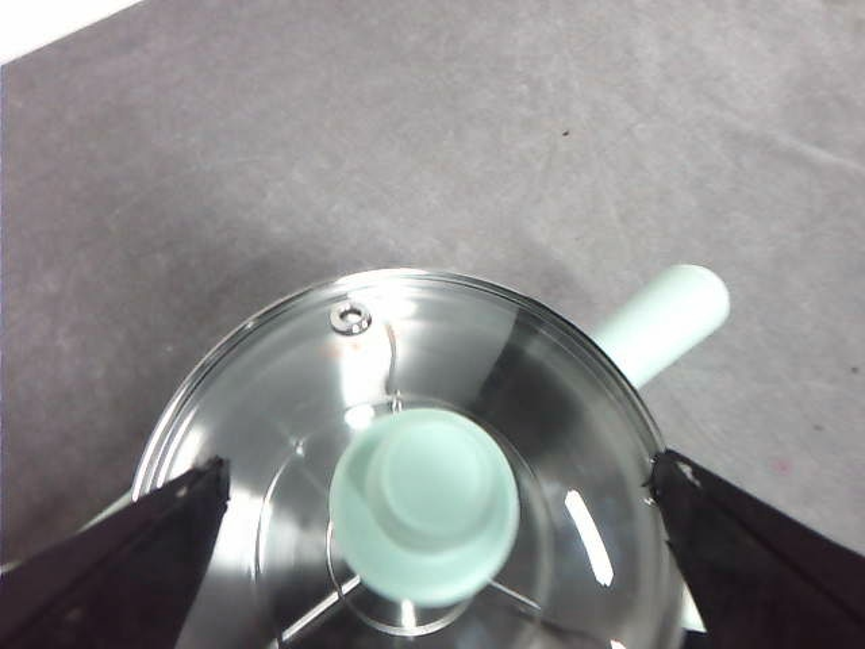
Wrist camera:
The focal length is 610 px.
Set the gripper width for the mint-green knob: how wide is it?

2.0 inches wide.

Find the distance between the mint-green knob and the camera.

5.5 inches.

